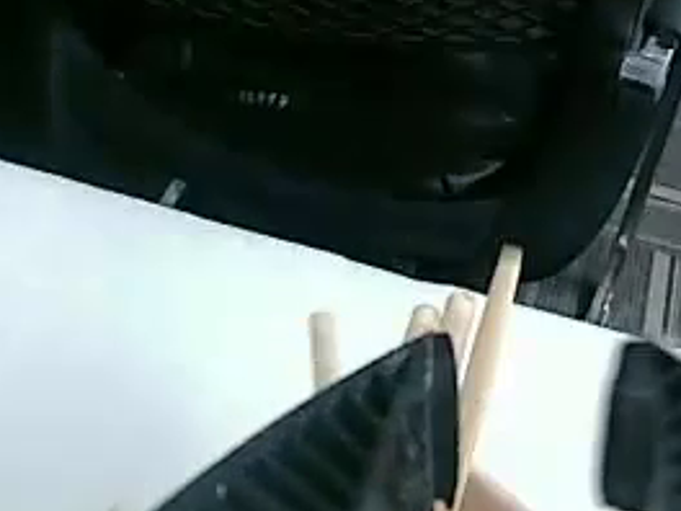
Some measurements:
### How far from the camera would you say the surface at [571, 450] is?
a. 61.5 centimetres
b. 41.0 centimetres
b.

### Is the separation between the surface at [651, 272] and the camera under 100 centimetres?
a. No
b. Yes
a.

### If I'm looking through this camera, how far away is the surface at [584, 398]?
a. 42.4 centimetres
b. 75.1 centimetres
a.

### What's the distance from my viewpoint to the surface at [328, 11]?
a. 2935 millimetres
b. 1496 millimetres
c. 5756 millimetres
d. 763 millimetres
d.

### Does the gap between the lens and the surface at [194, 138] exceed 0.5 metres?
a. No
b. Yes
b.

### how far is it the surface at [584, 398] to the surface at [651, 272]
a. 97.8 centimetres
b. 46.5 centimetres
a.

